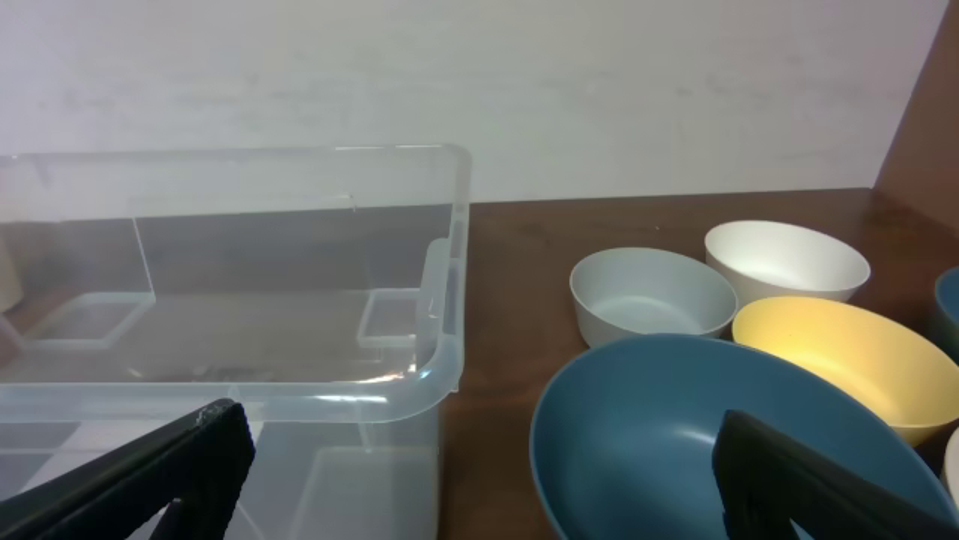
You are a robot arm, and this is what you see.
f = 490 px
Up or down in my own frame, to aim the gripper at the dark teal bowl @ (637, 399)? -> down
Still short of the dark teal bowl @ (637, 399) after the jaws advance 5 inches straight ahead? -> yes
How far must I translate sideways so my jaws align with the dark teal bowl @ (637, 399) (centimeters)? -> right 9.5 centimeters
